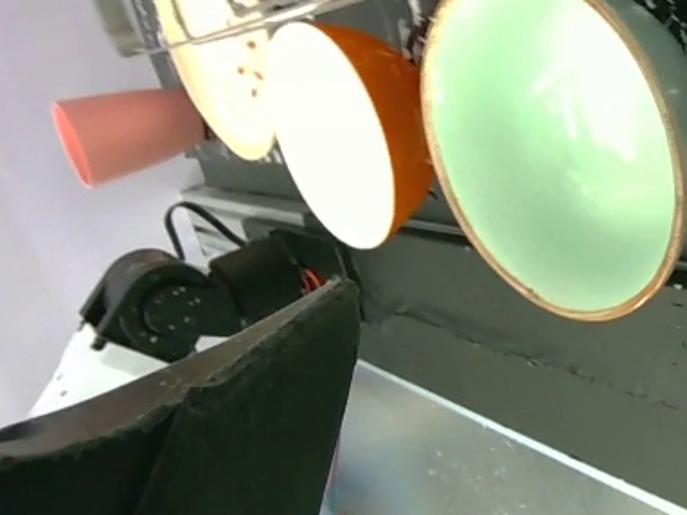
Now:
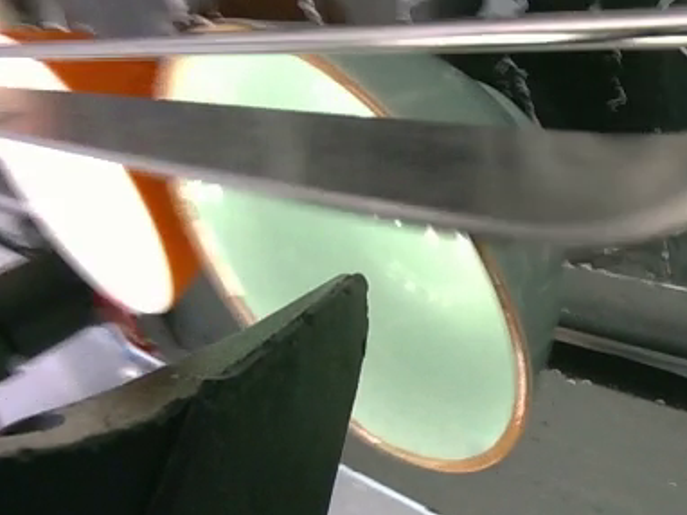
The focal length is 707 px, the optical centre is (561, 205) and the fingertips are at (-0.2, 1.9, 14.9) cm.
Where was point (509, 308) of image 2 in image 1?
[678, 150]
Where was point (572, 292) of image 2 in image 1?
out of view
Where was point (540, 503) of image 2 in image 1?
[676, 430]
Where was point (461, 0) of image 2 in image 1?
out of view
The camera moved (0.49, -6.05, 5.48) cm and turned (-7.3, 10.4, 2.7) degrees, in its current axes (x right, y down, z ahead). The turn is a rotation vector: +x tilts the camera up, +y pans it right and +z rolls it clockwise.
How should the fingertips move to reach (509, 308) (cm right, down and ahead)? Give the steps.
Match in image 1: (678, 150)
Lens distortion: small
Without the rotation = (678, 150) rotated by (7.3, -10.4, -2.7) degrees = (545, 57)
Shift in y = 57 - 308 = -251 px
Pixels from centre = 57 - 205 = -148 px
Depth = (focal length · move down - pixels from centre · move ahead) / shift = (707 · (-6.05) - (-148) · 5.48) / (-251) = (-4277.35 - (-811.04)) / (-251) = -3466.31 / (-251) = 13.8 cm
Right of the camera = (x - centre x) · depth / focal length = (509 - 561) · 13.8 / 707 = -1.0 cm
Down from the camera = (y - centre y) · depth / focal length = (308 - 205) · 13.8 / 707 = 2.0 cm
Offset = (right, down, depth) - fingertips = (-1.0, 2.0, 13.8) - (-0.2, 1.9, 14.9) = (-0.8, 0.1, -1.1) cm
Between the fingers? yes
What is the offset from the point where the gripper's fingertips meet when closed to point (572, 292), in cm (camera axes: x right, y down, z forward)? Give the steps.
Match in image 1: out of view, so can't triangulate
Depth ≈ 22.1 cm
Right of the camera = (x - centre x) · depth / focal length = (572 - 561) · 22.1 / 707 = 0.3 cm
Down from the camera = (y - centre y) · depth / focal length = (292 - 205) · 22.1 / 707 = 2.7 cm
Offset = (right, down, depth) - fingertips = (0.3, 2.7, 22.1) - (-0.2, 1.9, 14.9) = (0.5, 0.8, 7.2) cm
Between the fingers? no
